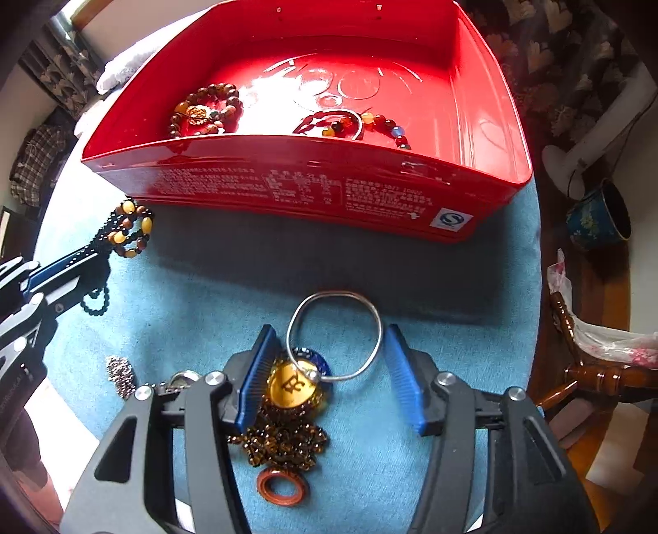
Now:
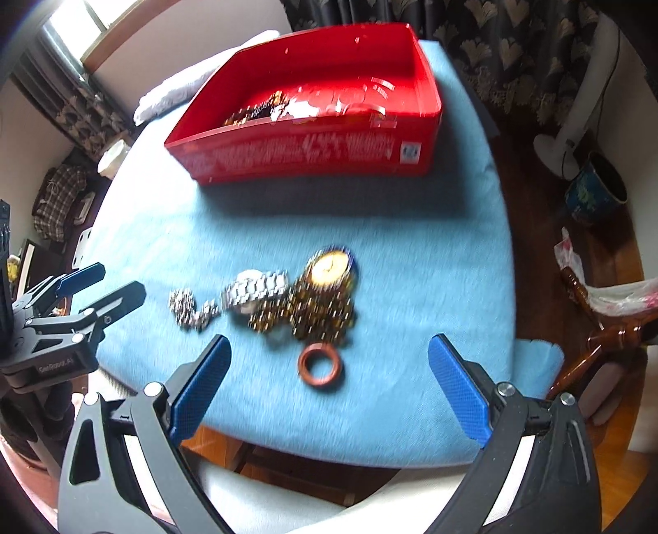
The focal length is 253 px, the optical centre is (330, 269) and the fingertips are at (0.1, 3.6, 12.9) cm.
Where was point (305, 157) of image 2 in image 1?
[272, 195]
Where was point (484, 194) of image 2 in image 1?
[527, 282]
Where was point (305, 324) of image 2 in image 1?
[263, 453]
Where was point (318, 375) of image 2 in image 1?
[280, 492]
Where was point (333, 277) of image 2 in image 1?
[299, 399]
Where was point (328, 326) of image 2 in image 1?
[292, 457]
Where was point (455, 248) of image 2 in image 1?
[472, 369]
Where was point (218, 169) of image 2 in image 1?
[152, 191]
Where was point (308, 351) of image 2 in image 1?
[268, 475]
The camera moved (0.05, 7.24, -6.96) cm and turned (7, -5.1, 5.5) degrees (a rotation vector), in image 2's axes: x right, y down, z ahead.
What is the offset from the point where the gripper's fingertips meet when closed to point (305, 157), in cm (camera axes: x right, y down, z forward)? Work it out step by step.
Match in image 1: (272, 195)
Lens distortion: too large to triangulate
Depth ≈ 19.0 cm
Right of the camera ≈ -2.0 cm
Down from the camera ≈ -9.1 cm
From the fingertips = (right, down, depth) − fingertips = (-2.0, -9.1, 19.0) − (0.1, 3.6, 12.9) = (-2.1, -12.7, 6.1) cm
Is that point where the fingertips would close? no
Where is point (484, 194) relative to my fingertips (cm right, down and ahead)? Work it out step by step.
Match in image 1: (527, 282)
Lens distortion: too large to triangulate
Depth ≈ 17.6 cm
Right of the camera ≈ 12.8 cm
Down from the camera ≈ -6.3 cm
From the fingertips = (right, down, depth) − fingertips = (12.8, -6.3, 17.6) − (0.1, 3.6, 12.9) = (12.7, -9.9, 4.7) cm
Is that point where the fingertips would close? no
